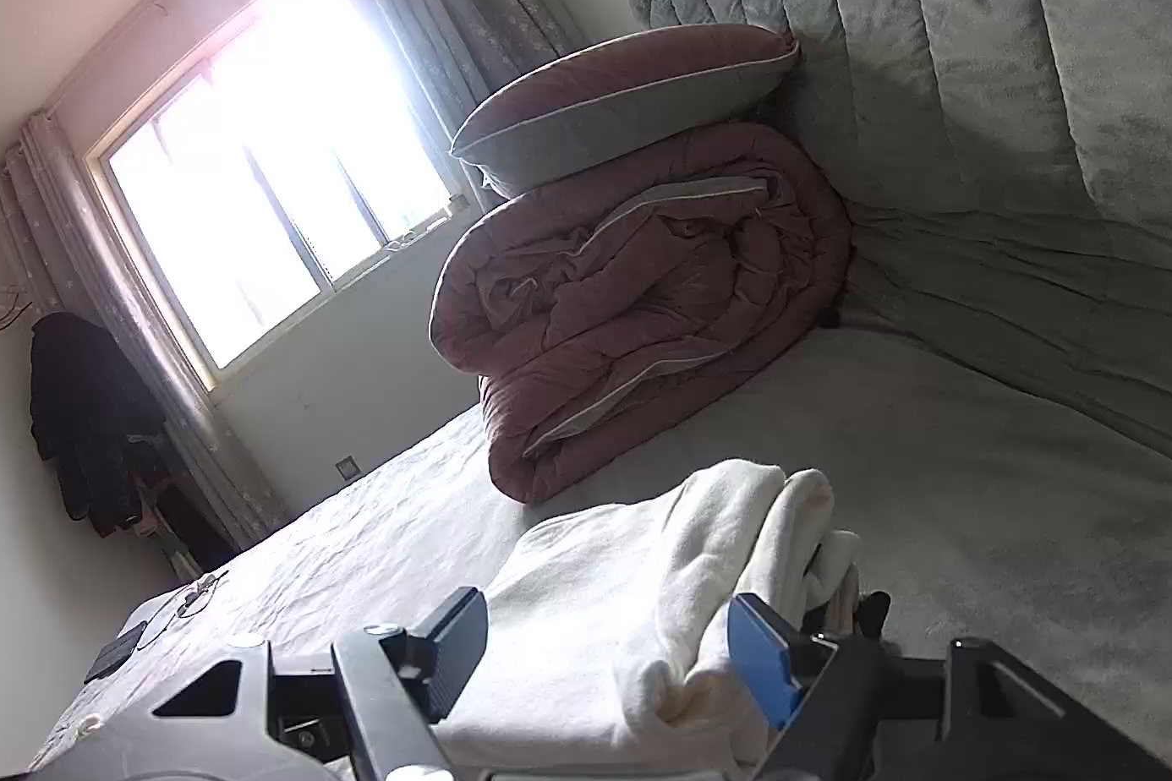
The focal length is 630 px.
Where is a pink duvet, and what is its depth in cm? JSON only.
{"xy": [607, 303], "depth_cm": 69.4}
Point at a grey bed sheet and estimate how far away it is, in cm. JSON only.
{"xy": [1011, 521], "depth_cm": 29.6}
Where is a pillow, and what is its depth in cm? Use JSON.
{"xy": [616, 97], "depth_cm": 58.9}
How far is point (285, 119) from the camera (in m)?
2.097
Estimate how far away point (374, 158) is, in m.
2.223
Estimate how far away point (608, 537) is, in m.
0.281
